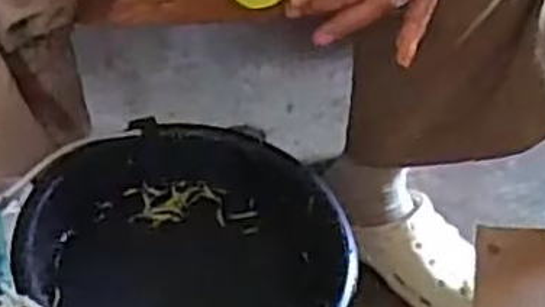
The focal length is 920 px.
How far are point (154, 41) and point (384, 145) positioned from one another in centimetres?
46.8

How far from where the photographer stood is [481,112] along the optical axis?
0.845m

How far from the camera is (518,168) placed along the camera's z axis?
45.18 inches

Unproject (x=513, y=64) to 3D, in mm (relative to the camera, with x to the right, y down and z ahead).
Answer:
(209, -77, 810)

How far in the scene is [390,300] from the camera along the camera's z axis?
0.975 metres

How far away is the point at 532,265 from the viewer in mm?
809

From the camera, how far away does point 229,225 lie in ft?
2.727

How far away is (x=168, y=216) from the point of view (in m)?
0.828

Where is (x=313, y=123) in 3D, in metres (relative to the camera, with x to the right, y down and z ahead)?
(0.052, -0.038, 1.183)

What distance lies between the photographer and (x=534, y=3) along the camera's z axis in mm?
771

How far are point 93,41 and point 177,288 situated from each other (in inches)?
20.99

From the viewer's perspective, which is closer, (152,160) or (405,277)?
(152,160)

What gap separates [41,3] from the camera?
0.720 metres

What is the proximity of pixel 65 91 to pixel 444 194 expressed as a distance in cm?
49.5

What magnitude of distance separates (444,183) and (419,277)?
0.658 ft

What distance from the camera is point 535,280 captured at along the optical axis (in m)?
0.807

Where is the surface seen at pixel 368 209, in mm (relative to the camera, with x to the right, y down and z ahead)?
(102, 60, 987)

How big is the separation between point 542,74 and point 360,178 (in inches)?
9.53

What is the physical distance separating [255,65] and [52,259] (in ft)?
1.808
